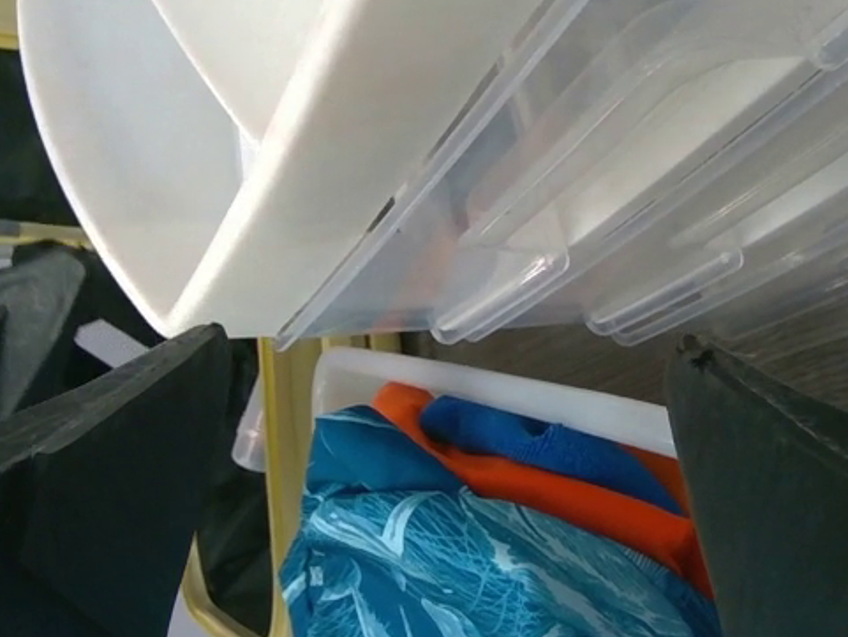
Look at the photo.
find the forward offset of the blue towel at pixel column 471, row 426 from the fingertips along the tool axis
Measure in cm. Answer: 5.6
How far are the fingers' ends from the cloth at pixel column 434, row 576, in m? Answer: 0.121
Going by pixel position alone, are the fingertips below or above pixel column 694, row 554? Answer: above
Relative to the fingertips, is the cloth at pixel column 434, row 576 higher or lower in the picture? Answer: lower
